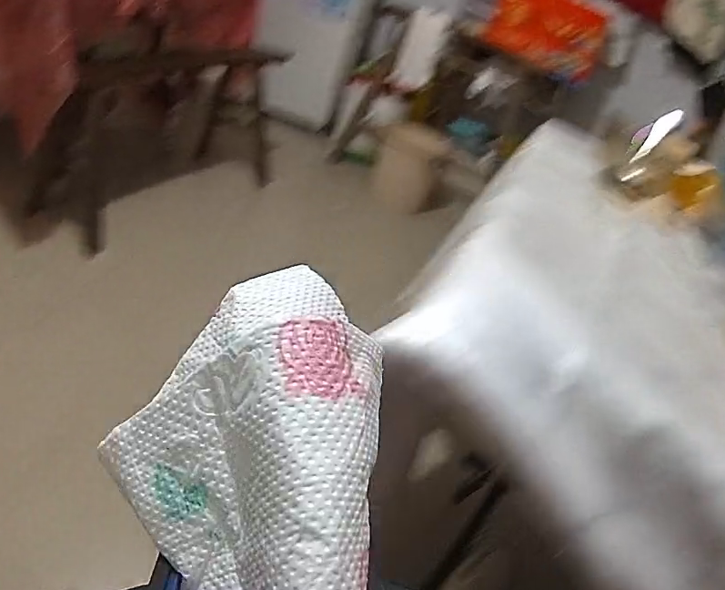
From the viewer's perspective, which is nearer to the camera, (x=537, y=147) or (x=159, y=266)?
(x=537, y=147)

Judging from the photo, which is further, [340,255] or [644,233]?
[340,255]

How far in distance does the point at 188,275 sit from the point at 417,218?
40.94 inches

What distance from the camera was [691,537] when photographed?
0.677 ft

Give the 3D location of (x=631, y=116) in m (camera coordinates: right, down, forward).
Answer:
(1.231, -0.848, 2.254)

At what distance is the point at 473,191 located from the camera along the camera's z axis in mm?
2333

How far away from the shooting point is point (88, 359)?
1072 mm

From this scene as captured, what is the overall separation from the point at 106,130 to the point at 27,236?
0.86 meters

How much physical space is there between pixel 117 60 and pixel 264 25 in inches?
52.82

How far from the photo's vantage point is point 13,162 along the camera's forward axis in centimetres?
166.4

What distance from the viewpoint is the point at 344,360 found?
10.3 cm

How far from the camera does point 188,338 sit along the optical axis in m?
1.22

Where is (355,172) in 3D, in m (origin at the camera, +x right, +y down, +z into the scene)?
(-0.020, -0.529, 2.384)

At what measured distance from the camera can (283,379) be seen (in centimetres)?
9.6

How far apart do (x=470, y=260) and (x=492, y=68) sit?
207.0 cm

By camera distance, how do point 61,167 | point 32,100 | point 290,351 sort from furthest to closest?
point 61,167, point 32,100, point 290,351

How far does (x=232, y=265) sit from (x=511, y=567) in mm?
1123

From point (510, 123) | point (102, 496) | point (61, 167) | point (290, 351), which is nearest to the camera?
point (290, 351)

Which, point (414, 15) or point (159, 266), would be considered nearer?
point (159, 266)

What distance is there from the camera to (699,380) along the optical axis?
28.2 cm

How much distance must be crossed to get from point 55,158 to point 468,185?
63.29 inches

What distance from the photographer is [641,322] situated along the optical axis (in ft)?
1.01

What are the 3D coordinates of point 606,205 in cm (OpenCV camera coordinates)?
(24.2, -9.7, 51.7)
